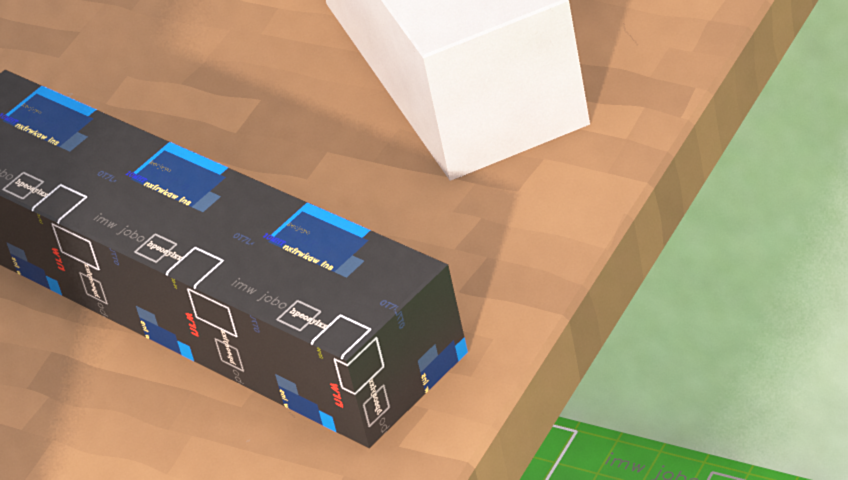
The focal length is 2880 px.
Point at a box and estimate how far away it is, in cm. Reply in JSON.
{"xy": [221, 265], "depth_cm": 85.9}
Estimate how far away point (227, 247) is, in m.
0.865
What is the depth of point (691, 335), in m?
2.030
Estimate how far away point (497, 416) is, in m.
0.846
